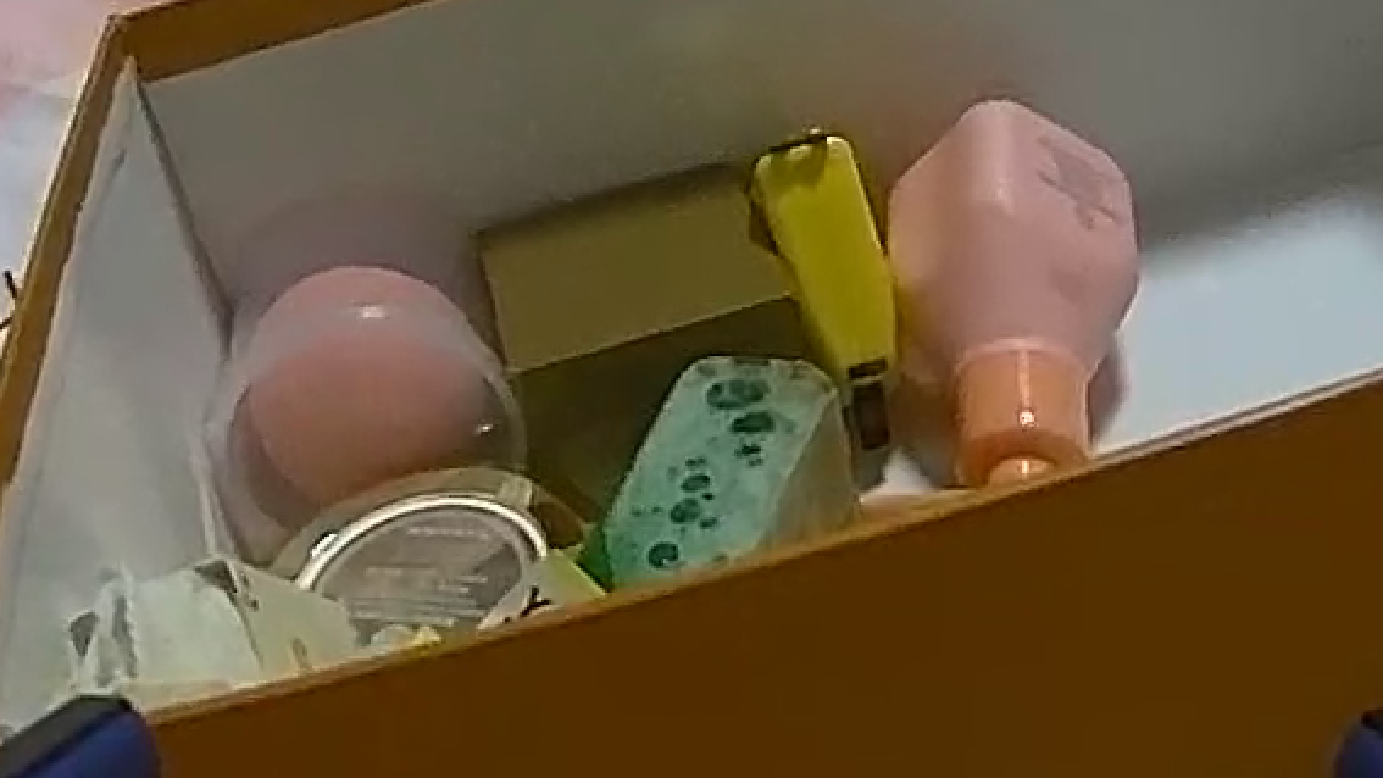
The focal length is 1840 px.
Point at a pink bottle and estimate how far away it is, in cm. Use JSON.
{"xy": [1018, 276], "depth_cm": 36.3}
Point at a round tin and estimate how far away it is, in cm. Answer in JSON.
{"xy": [430, 559], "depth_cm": 34.2}
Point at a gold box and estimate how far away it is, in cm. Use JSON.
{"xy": [647, 289], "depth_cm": 37.3}
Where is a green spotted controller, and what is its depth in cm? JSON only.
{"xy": [720, 467], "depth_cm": 32.7}
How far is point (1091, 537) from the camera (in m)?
0.200
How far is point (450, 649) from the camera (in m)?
0.192
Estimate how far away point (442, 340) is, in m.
0.369
